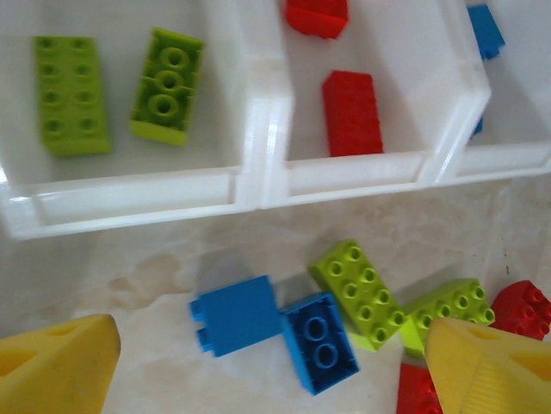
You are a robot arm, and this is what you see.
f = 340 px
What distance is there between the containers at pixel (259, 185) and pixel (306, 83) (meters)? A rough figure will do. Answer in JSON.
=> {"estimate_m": 0.11}
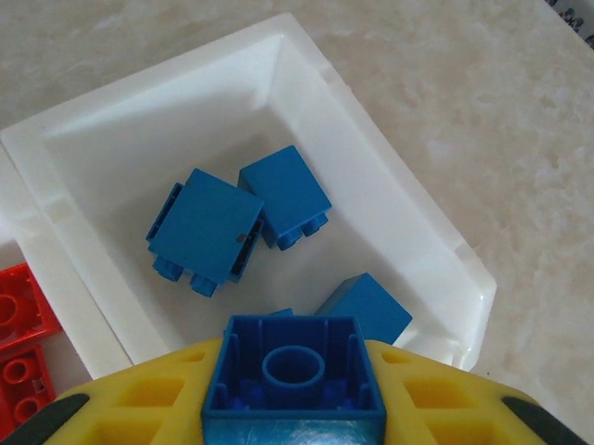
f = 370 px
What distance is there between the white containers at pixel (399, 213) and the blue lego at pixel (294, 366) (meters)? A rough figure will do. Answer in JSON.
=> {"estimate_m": 0.09}
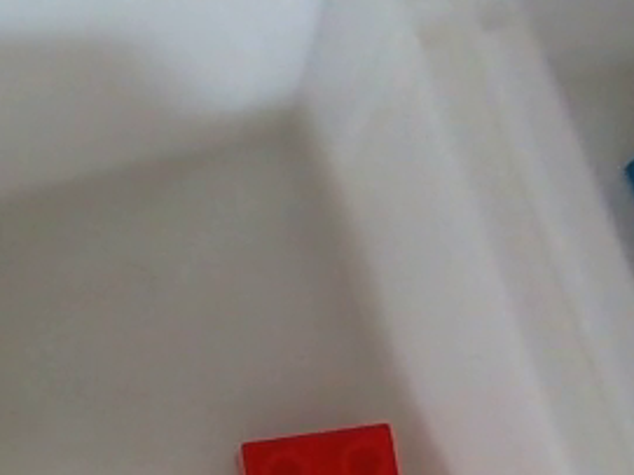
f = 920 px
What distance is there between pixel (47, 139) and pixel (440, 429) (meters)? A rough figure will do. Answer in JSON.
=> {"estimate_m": 0.10}
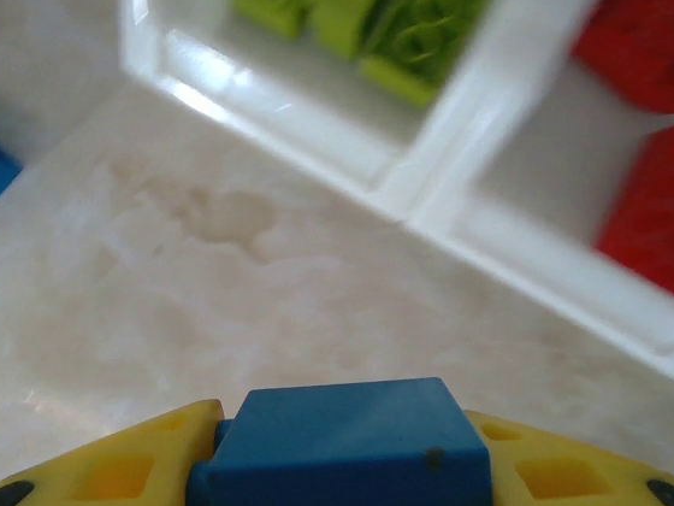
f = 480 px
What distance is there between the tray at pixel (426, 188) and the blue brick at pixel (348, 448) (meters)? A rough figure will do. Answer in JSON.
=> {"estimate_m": 0.11}
